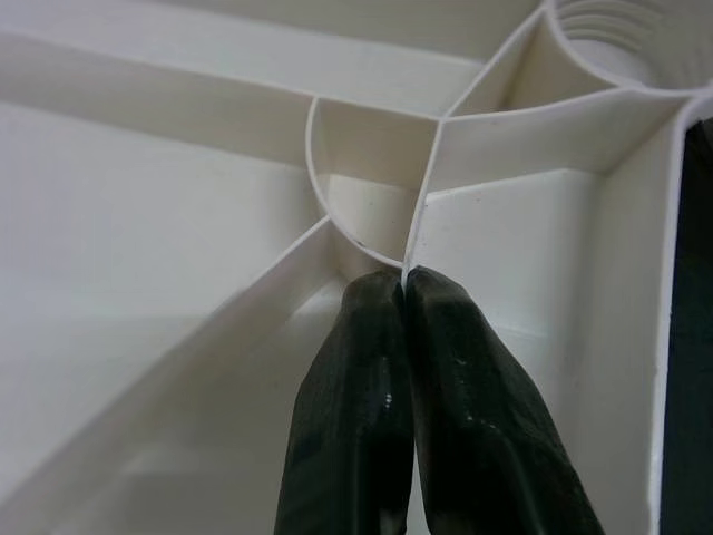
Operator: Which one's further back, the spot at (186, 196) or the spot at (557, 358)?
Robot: the spot at (186, 196)
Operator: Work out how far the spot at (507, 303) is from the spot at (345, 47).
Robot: 91 mm
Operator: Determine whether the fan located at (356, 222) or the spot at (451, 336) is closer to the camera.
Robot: I'd need a view that shows the fan, and this one doesn't.
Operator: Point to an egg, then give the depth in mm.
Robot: I can't find the egg in this picture.
